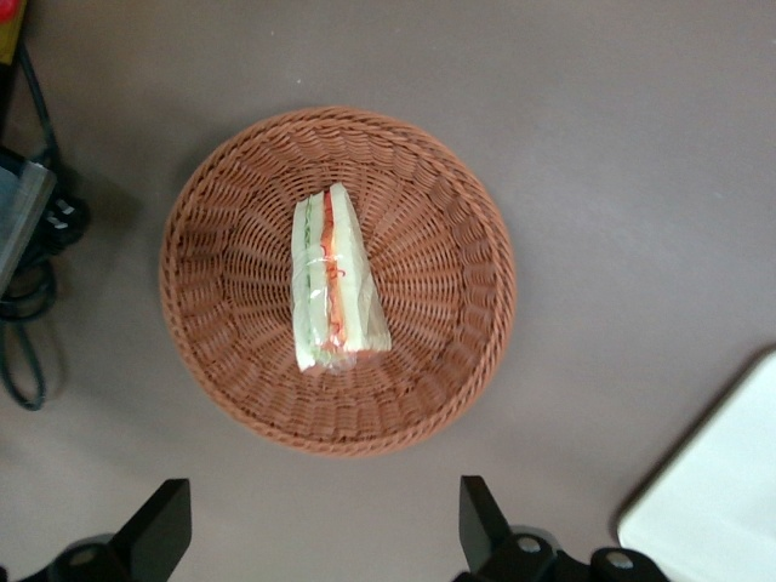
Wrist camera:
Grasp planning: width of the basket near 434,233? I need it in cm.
29.2 centimetres
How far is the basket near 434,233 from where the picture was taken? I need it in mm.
413 millimetres
